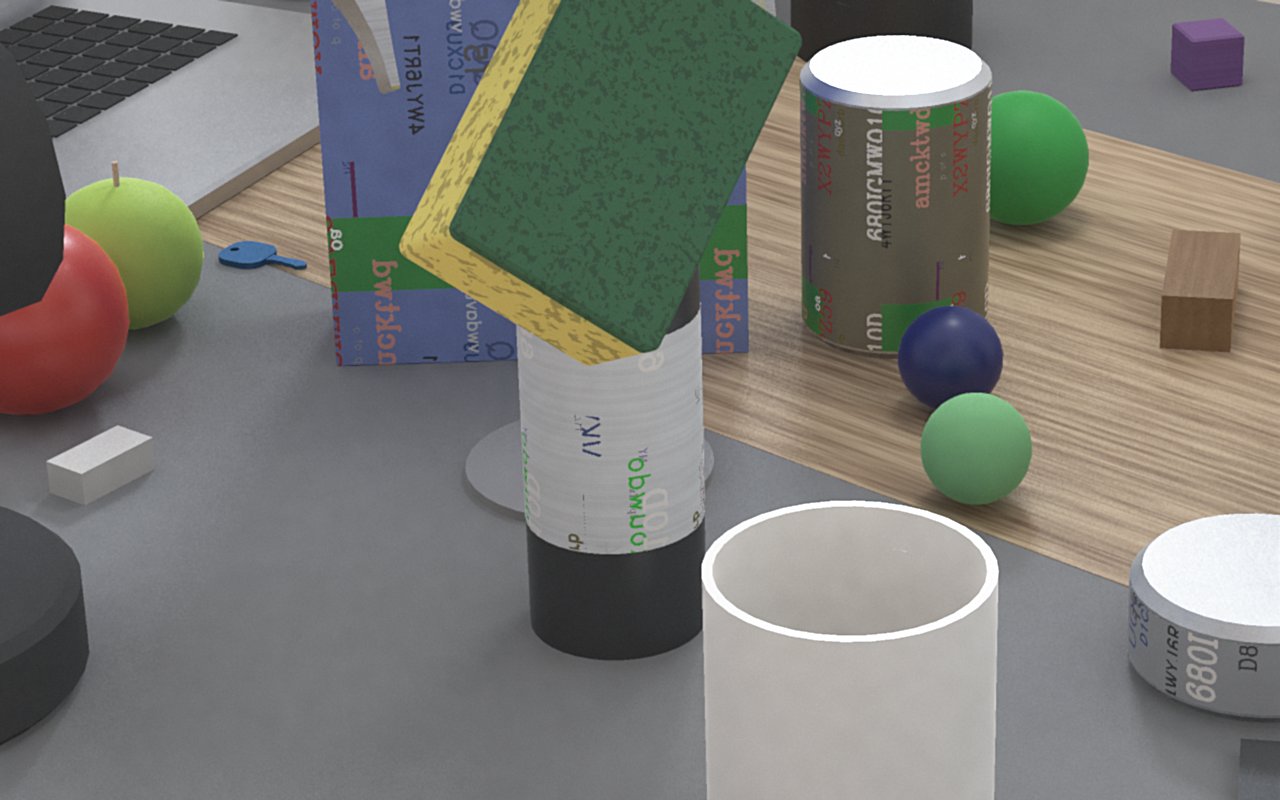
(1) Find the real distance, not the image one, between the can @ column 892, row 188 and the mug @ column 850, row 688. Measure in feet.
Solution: 1.2
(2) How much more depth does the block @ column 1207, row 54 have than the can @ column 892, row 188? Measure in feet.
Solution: 0.9
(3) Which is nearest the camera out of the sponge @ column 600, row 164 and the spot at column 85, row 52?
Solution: sponge @ column 600, row 164
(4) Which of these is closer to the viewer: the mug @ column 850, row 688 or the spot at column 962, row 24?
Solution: mug @ column 850, row 688
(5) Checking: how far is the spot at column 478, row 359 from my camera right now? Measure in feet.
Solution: 4.5
